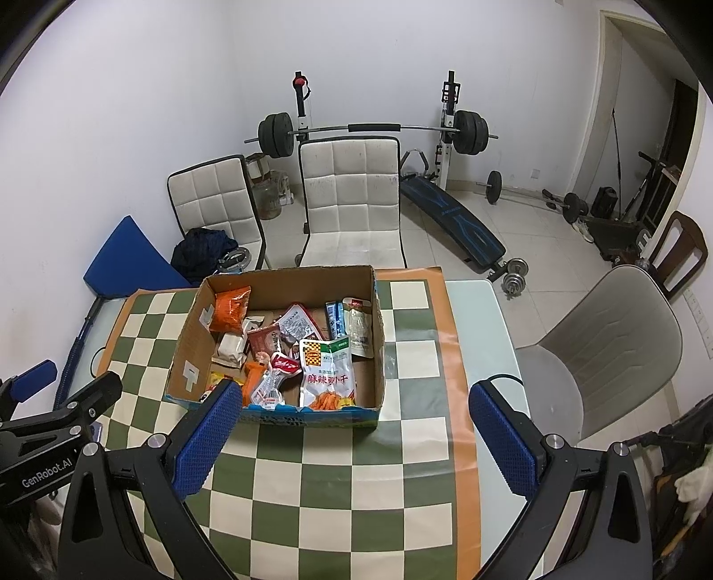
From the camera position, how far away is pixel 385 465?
14.56 inches

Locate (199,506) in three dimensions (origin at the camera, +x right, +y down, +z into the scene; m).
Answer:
(-0.261, 0.344, 0.316)

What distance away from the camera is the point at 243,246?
115.4 cm

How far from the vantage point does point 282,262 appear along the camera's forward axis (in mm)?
1687

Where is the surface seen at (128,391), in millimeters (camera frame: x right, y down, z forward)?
(-511, 199, 444)

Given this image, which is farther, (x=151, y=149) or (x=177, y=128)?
(x=177, y=128)

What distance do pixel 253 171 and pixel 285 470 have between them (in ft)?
6.35

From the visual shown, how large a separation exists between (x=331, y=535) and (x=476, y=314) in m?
0.49

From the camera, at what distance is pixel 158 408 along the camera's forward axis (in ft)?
1.40

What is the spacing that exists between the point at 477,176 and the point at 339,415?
2.40 metres

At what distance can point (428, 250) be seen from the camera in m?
1.70

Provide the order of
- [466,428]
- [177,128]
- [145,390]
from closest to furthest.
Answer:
[466,428], [145,390], [177,128]

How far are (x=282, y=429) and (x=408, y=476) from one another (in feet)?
0.71

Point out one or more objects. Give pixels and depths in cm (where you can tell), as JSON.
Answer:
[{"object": "white radish-strip pouch", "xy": [327, 372], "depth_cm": 43.9}, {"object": "orange bag", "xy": [229, 307], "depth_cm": 47.2}, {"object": "green-and-cream checkered tablecloth", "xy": [338, 481], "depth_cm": 35.7}, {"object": "grey chair", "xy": [611, 348]}, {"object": "cardboard box", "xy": [192, 338], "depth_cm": 43.3}, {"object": "red-and-white packet", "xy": [276, 379], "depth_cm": 40.8}]

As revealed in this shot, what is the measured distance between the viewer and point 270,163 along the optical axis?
6.473 ft

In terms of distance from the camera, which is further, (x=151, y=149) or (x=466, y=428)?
(x=151, y=149)

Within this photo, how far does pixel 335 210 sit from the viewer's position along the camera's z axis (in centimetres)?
110.7

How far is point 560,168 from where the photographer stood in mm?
1835
